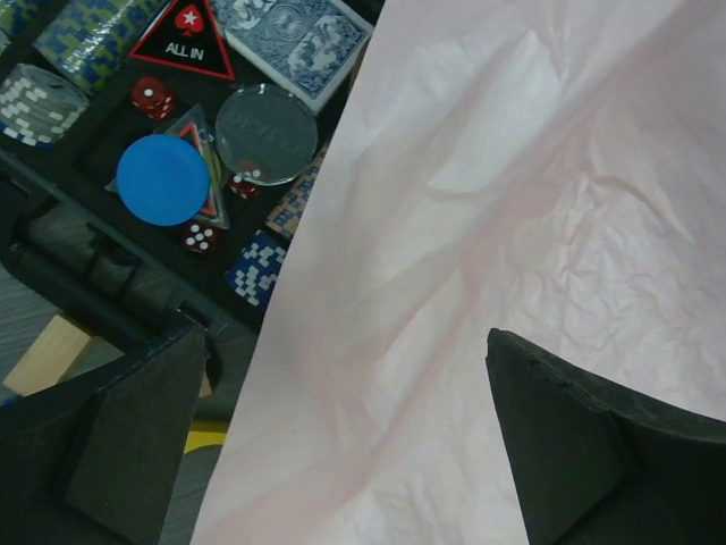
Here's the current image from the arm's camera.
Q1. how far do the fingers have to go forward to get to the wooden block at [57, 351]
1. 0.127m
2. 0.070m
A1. 2.

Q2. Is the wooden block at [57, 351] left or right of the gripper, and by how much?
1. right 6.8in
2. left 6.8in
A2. 2.

